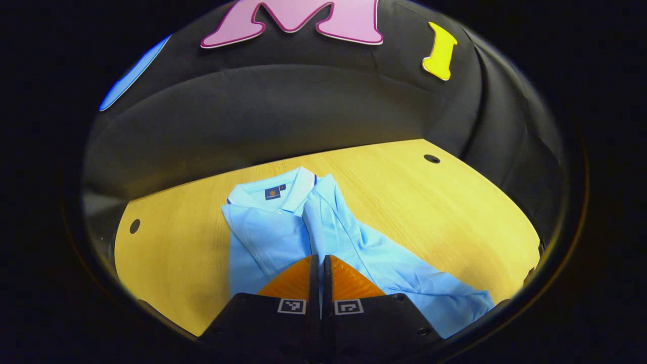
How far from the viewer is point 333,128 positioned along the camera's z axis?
0.340 meters

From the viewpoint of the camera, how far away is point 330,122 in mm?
324

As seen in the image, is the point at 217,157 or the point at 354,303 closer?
the point at 354,303

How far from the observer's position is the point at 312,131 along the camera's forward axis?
0.328m

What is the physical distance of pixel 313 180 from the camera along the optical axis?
307mm

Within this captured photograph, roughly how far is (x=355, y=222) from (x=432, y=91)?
49.2 centimetres

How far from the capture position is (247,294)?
6.1cm

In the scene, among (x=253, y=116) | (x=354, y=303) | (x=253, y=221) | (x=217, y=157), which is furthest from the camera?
(x=217, y=157)

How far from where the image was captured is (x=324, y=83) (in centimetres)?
24.0

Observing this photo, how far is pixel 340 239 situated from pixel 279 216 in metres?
0.097

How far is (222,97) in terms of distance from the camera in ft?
0.624

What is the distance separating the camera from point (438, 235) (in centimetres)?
19.6

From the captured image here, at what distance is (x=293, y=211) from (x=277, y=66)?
10.57 inches

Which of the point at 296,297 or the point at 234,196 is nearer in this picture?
the point at 296,297

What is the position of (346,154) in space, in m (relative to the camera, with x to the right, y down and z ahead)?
(0.062, -0.088, 0.410)

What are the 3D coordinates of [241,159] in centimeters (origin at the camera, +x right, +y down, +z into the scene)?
(-18.1, -6.2, 32.4)

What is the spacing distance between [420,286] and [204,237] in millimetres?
317

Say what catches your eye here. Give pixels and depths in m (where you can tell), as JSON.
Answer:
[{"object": "wooden desk", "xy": [445, 212], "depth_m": 0.233}, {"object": "sleeve", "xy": [316, 227]}, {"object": "shirt", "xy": [283, 237], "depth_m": 0.197}]
